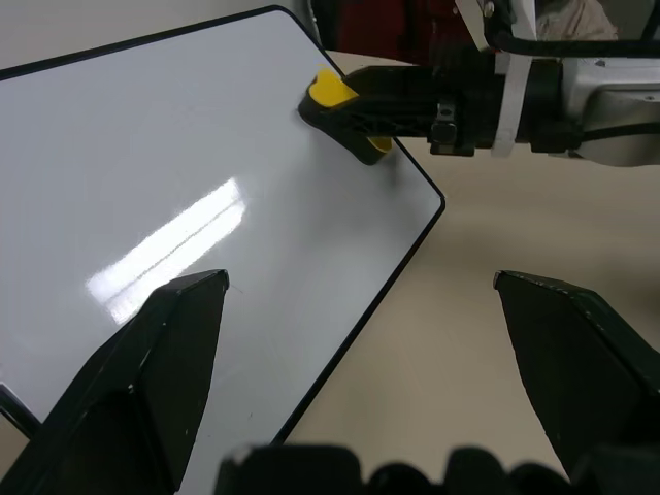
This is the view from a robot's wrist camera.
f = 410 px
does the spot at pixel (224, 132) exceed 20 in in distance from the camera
No

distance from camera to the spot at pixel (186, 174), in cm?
21.8

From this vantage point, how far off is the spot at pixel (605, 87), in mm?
209

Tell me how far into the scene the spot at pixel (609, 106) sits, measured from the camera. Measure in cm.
21.0

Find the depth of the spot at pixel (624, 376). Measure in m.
0.061

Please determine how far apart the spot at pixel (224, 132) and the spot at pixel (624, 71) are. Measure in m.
0.222

